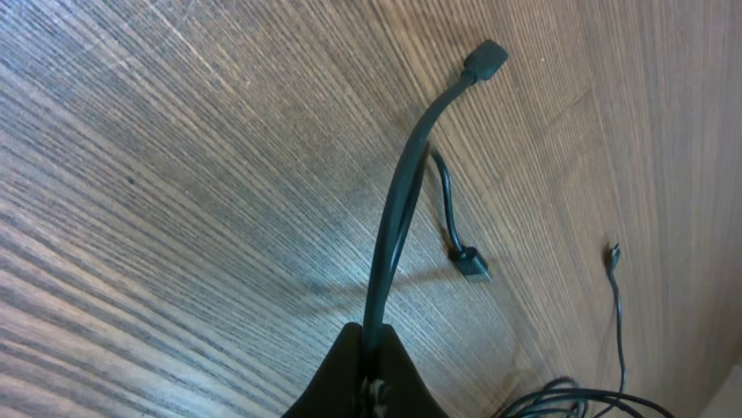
Side to side, the width of the small plug located at (485,59) is about 1.3 cm.
